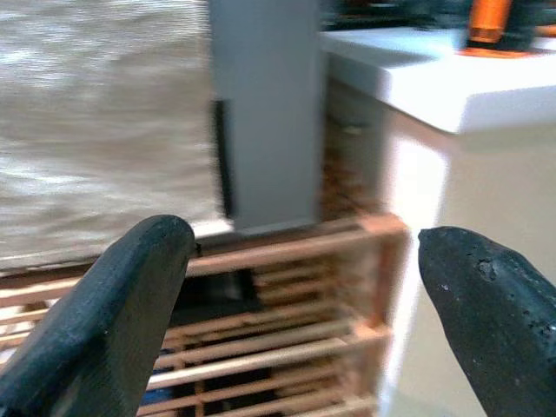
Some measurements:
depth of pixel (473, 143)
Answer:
34.1cm.
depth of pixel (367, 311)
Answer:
53.0cm.
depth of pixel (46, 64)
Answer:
26.6cm.
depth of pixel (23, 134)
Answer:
29.1cm.
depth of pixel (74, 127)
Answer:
29.3cm.
